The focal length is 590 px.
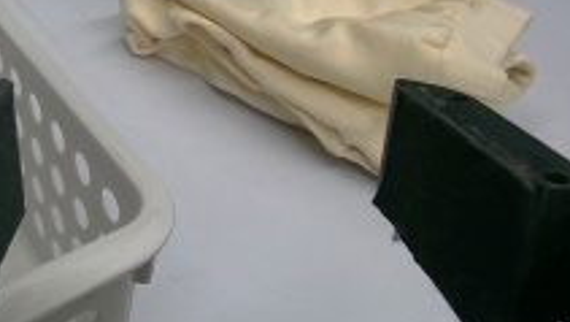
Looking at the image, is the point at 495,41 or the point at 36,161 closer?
the point at 36,161

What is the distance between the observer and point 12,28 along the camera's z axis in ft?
0.54

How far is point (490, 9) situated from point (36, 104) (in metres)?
0.24

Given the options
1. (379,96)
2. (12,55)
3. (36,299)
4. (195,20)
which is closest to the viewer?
(36,299)

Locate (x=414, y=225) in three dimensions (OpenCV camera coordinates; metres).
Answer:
(0.022, 0.011, 0.107)

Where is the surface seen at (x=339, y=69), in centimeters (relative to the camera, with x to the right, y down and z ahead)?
(2.2, -3.9, 26.1)

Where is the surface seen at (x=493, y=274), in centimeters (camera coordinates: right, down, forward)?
(2.8, 1.6, 8.9)

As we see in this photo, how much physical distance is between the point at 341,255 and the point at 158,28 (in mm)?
155

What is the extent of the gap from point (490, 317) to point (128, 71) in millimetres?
252

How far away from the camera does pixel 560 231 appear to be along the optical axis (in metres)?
0.08

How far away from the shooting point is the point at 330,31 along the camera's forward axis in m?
0.27

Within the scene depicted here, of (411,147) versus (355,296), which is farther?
(355,296)

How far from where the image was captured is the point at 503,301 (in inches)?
3.45

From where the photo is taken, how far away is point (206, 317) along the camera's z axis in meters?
0.20

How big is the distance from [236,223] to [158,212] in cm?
11.8

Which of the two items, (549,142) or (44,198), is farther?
(549,142)

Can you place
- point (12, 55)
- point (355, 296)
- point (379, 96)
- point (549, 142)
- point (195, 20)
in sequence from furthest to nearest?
1. point (549, 142)
2. point (195, 20)
3. point (379, 96)
4. point (355, 296)
5. point (12, 55)

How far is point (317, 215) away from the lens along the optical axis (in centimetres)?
25.2

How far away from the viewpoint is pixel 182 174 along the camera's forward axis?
0.25 meters

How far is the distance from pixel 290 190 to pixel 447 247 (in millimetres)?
163

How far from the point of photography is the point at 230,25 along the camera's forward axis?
0.920 ft

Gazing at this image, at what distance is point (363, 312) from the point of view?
217 millimetres
